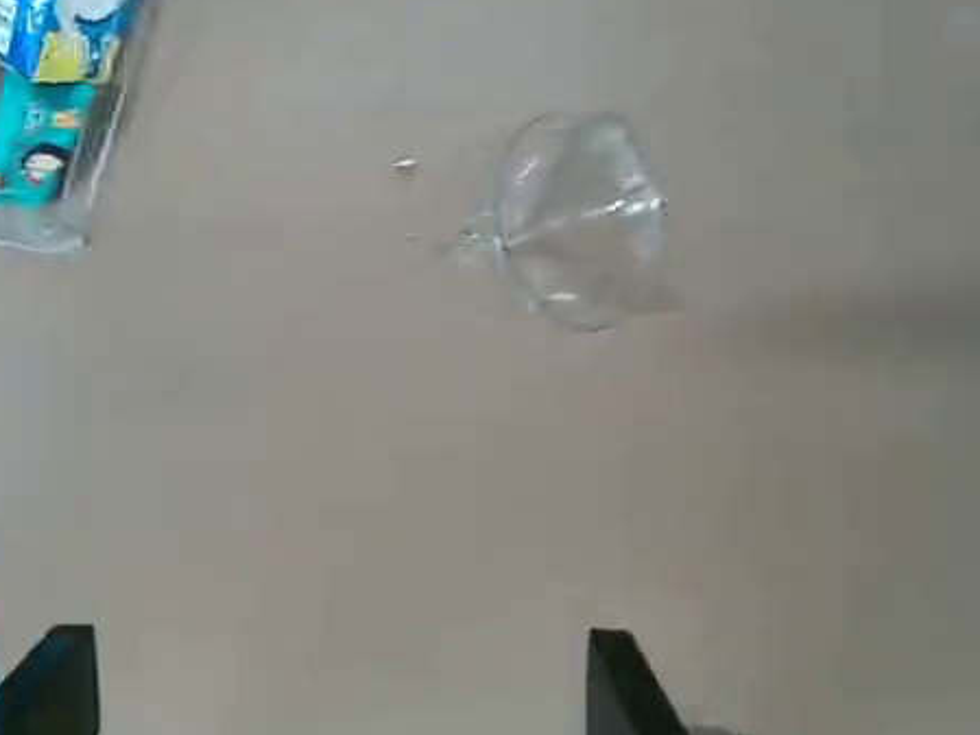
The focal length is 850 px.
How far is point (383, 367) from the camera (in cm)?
55.5
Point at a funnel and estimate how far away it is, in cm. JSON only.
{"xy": [575, 223], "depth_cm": 47.8}
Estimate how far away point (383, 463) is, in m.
0.58
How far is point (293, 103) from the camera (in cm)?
52.1
